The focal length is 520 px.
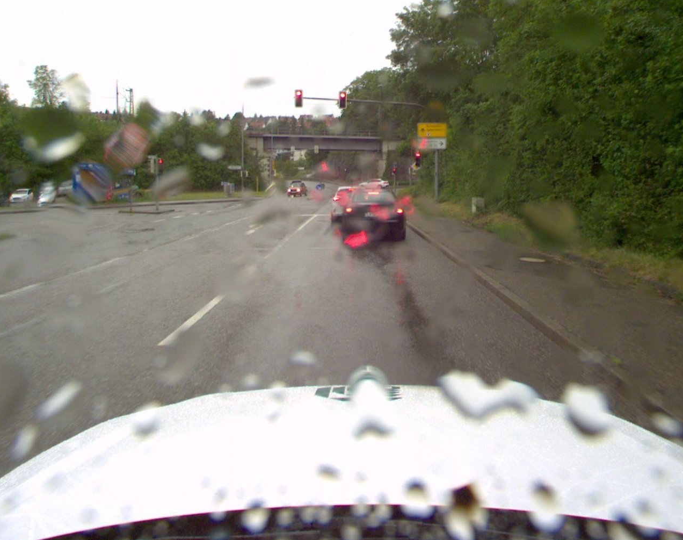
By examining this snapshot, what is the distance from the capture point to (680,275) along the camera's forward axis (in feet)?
23.3

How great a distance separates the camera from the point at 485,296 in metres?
6.74

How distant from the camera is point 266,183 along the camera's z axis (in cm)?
7888

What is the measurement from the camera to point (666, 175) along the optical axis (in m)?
8.88

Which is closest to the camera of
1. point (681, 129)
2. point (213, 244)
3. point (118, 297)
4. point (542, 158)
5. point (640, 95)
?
point (118, 297)

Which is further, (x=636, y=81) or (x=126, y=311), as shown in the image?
(x=636, y=81)

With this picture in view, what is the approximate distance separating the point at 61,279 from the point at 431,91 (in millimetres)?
41396

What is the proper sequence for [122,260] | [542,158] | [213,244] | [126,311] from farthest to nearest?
1. [542,158]
2. [213,244]
3. [122,260]
4. [126,311]

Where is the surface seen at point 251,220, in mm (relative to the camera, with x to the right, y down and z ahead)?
(-3535, -1989, 20559)

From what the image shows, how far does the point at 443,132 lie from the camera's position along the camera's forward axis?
93.1ft

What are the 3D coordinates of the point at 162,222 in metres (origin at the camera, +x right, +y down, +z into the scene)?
(-7.21, -1.97, 21.18)

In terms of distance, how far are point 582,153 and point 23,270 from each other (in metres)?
11.6

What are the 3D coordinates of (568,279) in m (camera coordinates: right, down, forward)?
(3.30, 0.10, 7.59)

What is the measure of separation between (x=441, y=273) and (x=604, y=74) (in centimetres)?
505

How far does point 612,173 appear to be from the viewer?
1016 cm

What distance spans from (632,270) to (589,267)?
0.82 meters

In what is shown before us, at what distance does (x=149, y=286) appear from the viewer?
779 centimetres

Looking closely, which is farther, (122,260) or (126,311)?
(122,260)

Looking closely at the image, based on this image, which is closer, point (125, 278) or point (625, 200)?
point (125, 278)

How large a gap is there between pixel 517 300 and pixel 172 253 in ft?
25.1

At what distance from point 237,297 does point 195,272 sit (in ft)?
7.28

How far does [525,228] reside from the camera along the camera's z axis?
44.5 feet

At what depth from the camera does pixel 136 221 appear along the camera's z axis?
2164cm
